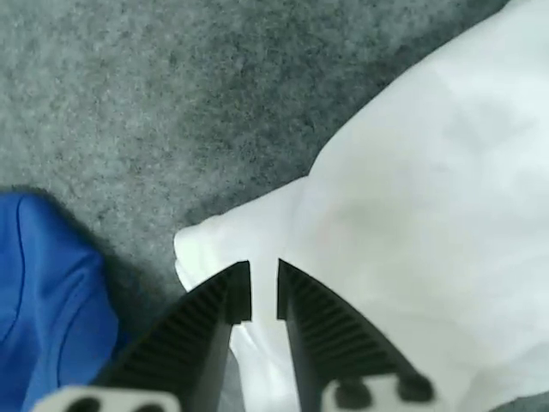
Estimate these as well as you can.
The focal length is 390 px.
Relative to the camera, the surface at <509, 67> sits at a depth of 147 mm.
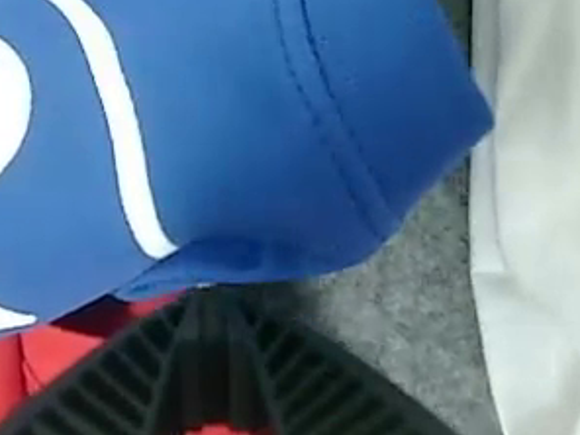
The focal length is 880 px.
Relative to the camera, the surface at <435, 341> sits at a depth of 197 mm.
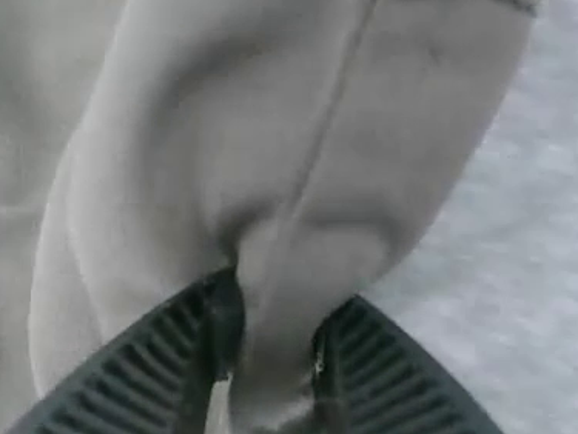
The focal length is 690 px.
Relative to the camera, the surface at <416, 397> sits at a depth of 98 mm.
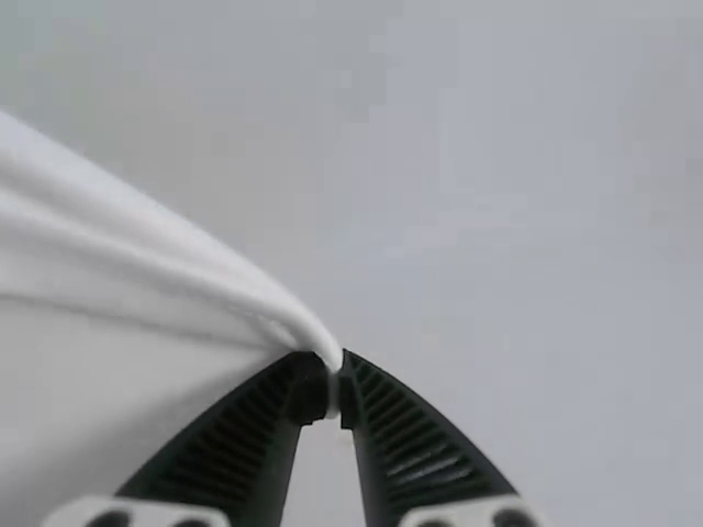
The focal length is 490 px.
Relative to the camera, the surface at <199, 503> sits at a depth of 78 mm.
